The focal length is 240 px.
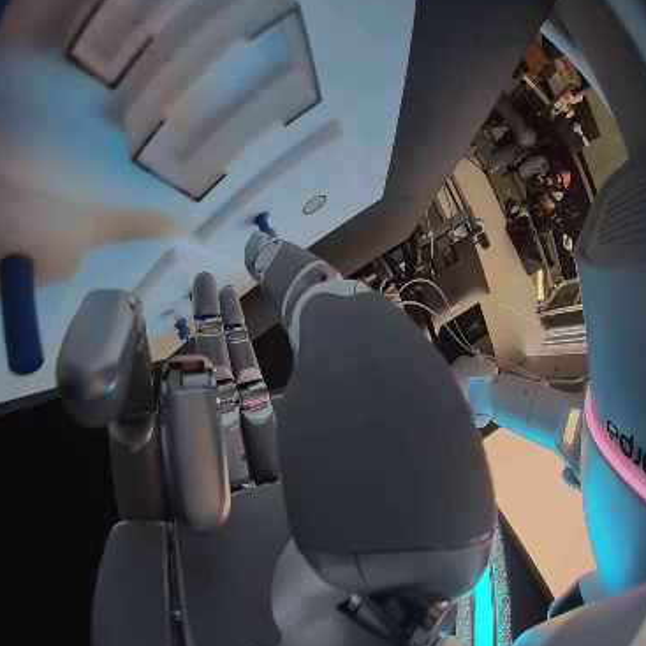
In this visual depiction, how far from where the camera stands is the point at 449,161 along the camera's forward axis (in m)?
0.281

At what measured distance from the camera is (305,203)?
0.601 feet

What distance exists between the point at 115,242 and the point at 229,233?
0.079 m

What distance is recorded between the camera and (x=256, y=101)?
71 mm

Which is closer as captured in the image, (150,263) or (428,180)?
(150,263)

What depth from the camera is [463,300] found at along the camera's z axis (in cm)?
140.2

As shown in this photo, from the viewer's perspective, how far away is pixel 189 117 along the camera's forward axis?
0.199ft

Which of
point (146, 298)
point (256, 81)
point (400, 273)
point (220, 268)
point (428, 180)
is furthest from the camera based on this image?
point (400, 273)

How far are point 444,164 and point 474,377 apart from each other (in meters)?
0.338

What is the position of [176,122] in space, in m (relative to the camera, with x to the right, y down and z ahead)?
(-0.046, -0.055, 0.059)

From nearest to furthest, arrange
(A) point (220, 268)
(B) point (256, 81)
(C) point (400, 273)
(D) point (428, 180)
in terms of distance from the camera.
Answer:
(B) point (256, 81), (A) point (220, 268), (D) point (428, 180), (C) point (400, 273)

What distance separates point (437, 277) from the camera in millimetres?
1422

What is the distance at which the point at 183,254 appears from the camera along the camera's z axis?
150 millimetres

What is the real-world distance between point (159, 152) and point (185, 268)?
0.371 feet

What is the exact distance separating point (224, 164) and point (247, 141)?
0.042ft

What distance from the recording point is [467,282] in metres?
1.372

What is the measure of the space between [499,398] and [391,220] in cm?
35.2

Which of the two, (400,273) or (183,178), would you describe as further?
(400,273)

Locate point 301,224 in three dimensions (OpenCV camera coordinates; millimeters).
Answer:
(-19, -75, 217)

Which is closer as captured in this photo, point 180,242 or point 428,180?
point 180,242

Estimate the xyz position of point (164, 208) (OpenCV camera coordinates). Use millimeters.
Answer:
(-86, -53, 107)

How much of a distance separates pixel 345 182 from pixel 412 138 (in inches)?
3.02

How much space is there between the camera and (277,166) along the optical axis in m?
0.133
